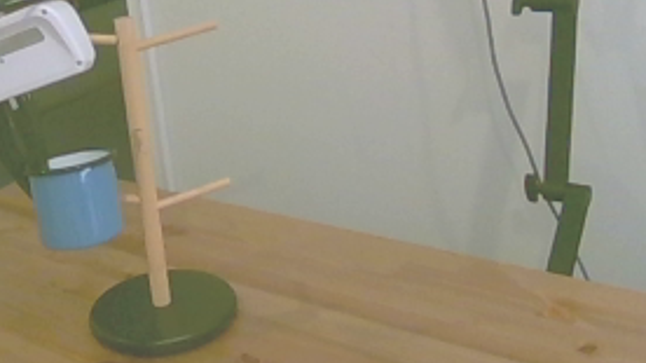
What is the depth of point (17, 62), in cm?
85.6
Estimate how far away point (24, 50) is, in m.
0.852
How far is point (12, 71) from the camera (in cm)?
85.8
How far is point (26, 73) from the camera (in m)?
0.855
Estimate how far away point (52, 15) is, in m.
0.833
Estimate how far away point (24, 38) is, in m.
0.853
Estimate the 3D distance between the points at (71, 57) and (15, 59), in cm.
5.5
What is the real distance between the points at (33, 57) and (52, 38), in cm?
2.6
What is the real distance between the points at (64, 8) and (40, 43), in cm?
3.9
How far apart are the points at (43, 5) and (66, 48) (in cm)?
4.4
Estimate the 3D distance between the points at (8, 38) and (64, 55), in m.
0.057
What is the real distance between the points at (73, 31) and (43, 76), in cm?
5.2
